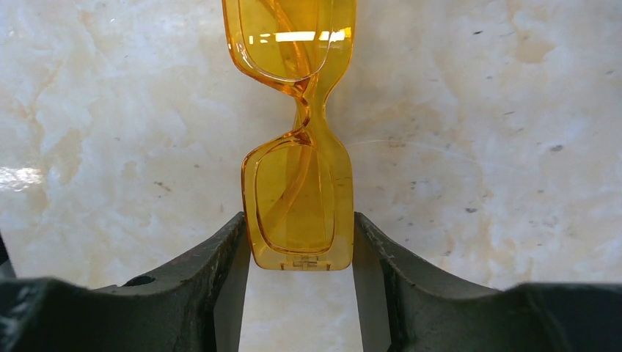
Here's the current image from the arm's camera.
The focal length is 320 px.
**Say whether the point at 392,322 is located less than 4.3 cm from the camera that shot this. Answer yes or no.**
No

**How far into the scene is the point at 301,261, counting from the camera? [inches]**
Somewhere near 5.3 in.

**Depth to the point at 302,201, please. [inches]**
The point at 302,201 sits about 5.1 in away.

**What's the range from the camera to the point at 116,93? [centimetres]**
Approximately 14.9 cm.

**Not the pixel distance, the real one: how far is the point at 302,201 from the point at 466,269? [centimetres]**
About 12.8 cm, straight-line.

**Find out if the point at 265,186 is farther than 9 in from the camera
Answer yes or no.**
No

